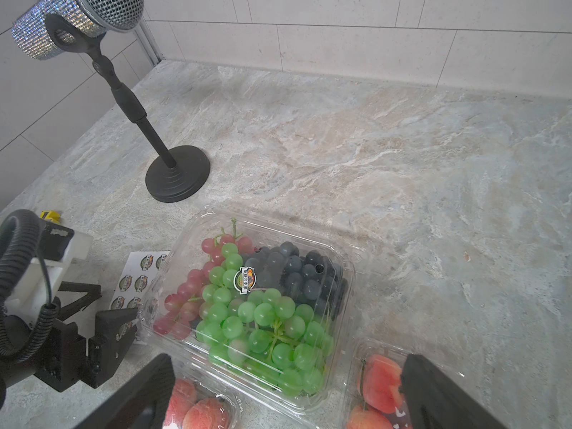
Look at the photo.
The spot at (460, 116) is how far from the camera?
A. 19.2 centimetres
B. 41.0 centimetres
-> B
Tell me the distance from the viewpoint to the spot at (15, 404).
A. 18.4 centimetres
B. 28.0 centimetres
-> B
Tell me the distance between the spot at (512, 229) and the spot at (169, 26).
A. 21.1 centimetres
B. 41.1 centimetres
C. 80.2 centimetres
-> C
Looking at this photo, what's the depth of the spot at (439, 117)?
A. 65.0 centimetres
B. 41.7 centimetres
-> B
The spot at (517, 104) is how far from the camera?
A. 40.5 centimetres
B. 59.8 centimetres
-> A
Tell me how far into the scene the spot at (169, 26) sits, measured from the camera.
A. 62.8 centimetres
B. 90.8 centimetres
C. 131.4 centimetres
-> A
